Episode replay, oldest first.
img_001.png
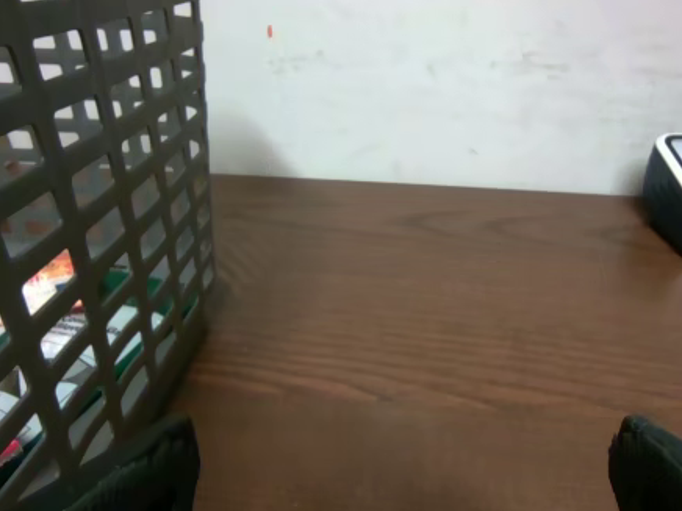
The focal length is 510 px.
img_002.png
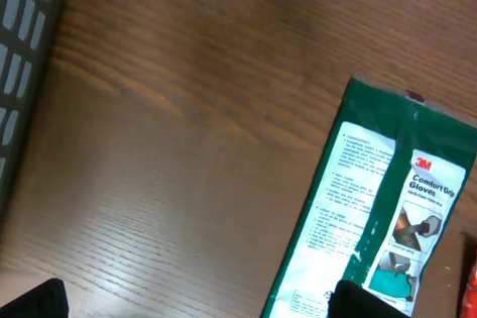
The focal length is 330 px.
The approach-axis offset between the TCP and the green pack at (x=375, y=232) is 17.2 cm.
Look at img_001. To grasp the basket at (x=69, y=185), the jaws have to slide left.
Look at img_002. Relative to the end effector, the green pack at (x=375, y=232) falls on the right.
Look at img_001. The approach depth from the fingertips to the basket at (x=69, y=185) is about 10.4 cm.
